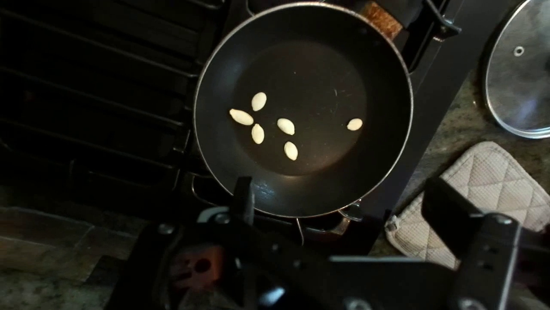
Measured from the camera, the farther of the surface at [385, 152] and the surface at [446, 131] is the surface at [446, 131].
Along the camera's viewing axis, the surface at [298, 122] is 325 millimetres out.
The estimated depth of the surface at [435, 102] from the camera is 374 millimetres.
